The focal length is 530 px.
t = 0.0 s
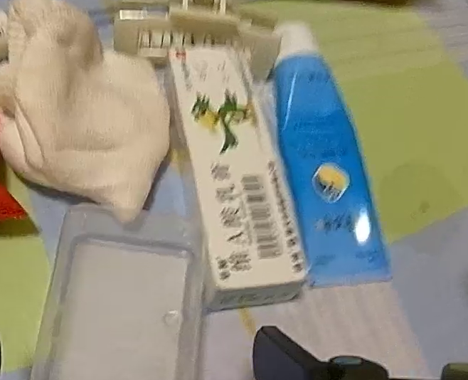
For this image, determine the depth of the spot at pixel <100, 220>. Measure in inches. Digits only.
8.9
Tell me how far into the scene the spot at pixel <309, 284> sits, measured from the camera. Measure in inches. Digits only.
9.3
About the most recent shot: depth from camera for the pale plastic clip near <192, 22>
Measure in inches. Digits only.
10.0
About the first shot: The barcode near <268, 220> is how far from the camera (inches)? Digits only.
8.5
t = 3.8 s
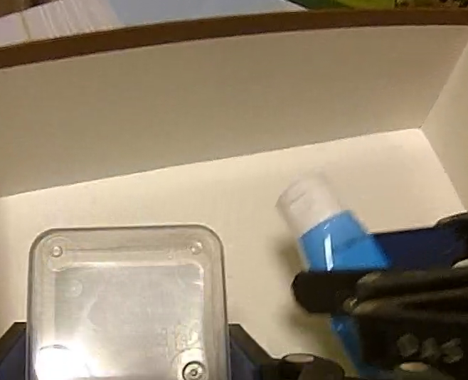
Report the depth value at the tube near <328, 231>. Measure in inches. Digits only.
8.9
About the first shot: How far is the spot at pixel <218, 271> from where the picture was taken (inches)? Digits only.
7.9
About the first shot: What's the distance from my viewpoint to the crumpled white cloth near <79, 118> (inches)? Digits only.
8.2
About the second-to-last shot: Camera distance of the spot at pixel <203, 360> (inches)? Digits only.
8.2
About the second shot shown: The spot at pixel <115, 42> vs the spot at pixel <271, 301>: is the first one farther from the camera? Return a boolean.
false
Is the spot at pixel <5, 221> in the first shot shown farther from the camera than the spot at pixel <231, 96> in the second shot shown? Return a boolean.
false
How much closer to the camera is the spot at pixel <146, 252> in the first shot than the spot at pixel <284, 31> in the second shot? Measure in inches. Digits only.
1.7
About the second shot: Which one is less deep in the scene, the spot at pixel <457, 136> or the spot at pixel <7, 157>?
spot at pixel <7, 157>
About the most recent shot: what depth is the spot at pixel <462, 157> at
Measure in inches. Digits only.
14.1
